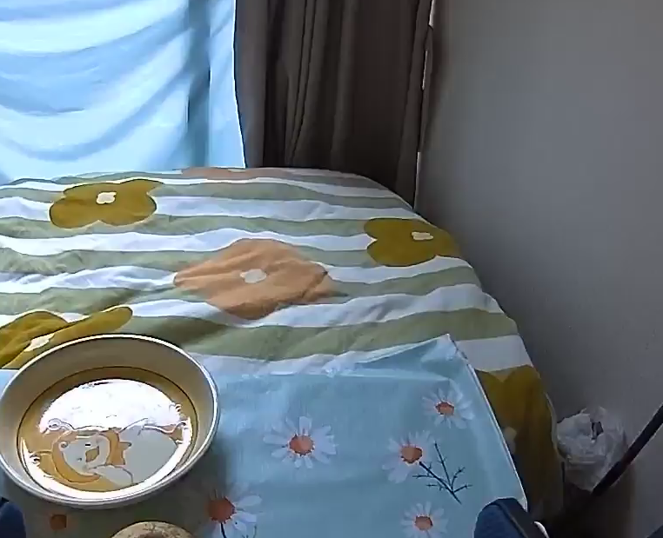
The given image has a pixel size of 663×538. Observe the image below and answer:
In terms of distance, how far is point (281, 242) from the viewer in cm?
113.1

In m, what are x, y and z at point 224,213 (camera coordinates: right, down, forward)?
(-0.241, -0.130, 1.209)

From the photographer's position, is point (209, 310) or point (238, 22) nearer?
point (209, 310)

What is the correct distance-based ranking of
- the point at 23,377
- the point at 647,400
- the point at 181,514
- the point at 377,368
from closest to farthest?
the point at 181,514, the point at 23,377, the point at 377,368, the point at 647,400

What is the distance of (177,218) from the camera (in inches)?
45.82

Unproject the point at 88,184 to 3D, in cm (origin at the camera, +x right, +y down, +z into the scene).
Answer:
(-60.9, -23.3, 125.9)

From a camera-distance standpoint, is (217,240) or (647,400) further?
(217,240)

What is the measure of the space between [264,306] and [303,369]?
16.1 centimetres

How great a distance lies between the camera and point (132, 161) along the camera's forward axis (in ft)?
5.34

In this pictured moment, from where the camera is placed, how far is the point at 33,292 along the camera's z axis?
897 mm

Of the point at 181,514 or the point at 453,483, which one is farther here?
the point at 453,483

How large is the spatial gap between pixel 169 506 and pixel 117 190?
1.03 m

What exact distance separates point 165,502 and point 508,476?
0.959 feet

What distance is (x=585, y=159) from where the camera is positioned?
37.33 inches

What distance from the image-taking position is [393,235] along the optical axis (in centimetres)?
122.5

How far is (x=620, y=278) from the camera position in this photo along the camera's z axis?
86.8 cm

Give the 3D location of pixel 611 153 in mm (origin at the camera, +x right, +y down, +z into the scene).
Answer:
(520, -228, 879)

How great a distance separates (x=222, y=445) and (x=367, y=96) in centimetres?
135.8

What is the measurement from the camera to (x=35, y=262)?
0.97 meters

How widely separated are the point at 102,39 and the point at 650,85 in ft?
4.75

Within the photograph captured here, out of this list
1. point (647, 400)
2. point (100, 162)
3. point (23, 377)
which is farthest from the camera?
point (100, 162)

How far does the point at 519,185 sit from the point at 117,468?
1.05 metres

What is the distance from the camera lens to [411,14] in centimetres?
144.4
